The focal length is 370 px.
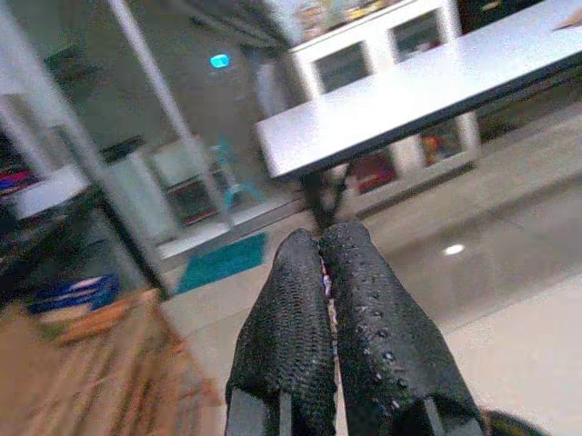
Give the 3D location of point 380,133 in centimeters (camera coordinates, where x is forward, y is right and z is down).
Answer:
(62.7, 14.8, -14.2)

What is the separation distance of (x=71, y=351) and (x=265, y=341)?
98.0cm

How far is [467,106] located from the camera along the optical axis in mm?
639

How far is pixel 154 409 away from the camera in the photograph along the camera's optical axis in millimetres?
898

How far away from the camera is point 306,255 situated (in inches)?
3.18

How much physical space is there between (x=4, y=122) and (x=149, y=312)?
2.559 feet

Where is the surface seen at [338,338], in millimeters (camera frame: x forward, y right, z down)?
(65, 8, 21)

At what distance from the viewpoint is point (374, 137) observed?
2.060ft

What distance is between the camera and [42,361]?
0.861m

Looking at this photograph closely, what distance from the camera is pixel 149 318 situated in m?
0.872

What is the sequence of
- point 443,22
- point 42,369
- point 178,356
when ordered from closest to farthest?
point 42,369
point 178,356
point 443,22

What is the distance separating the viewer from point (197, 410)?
3.474ft

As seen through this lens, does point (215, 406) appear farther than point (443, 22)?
No

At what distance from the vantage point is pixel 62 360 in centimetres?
83.6

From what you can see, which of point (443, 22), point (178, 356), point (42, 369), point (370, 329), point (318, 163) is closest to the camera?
point (370, 329)

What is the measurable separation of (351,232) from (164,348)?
3.606ft

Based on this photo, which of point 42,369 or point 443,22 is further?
point 443,22

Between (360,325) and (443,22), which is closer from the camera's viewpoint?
(360,325)

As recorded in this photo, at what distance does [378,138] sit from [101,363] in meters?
0.716

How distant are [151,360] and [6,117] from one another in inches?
33.60

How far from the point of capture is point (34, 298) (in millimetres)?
1056

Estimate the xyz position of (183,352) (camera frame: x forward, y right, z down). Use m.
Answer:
(0.974, -0.294, 0.364)

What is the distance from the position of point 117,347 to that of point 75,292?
1.231ft
